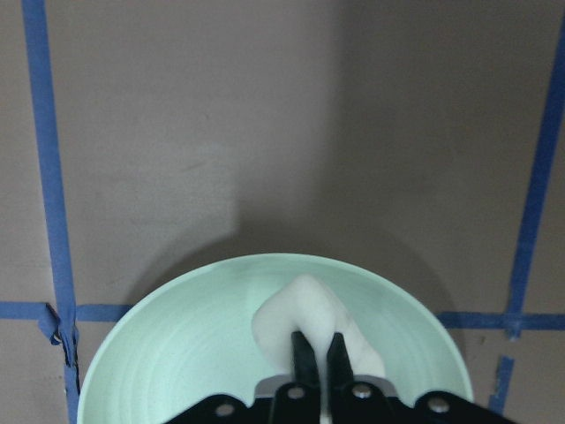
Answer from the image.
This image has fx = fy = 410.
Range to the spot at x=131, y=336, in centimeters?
19.7

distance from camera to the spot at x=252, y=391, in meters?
0.222

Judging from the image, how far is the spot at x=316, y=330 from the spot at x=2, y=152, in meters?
0.166

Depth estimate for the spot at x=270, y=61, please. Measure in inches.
7.4

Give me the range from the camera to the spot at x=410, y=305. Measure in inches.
7.6

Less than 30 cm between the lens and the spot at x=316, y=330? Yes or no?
Yes

